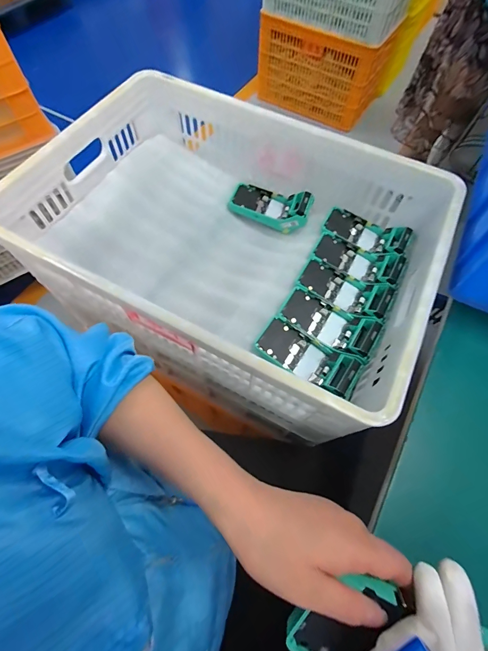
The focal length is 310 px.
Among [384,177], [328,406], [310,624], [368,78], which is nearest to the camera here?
[310,624]

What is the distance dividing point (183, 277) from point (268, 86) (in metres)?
2.042

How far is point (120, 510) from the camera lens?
31.6 centimetres

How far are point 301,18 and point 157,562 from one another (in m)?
2.357

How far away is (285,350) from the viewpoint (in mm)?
541

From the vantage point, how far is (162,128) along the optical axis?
703 mm

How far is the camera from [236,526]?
21.6 cm

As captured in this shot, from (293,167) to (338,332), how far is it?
37.0cm

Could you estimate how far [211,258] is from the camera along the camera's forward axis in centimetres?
65.1

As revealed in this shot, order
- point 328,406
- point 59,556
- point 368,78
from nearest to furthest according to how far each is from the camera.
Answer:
point 59,556 < point 328,406 < point 368,78

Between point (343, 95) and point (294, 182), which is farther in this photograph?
point (343, 95)

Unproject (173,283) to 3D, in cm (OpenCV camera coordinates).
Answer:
(-14.0, -8.2, 62.1)

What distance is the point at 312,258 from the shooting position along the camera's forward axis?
612mm

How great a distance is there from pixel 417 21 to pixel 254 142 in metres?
2.189

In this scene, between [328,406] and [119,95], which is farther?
[119,95]

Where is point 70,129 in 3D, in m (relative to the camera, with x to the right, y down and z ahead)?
(-0.308, -0.349, 0.559)

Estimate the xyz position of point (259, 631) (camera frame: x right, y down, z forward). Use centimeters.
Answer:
(2.0, 40.3, 41.4)

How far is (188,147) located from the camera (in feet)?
2.477

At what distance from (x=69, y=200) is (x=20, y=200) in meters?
0.099

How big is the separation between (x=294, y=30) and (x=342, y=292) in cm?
194.6

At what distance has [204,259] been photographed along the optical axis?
0.649 meters

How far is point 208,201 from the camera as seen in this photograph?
2.292 feet
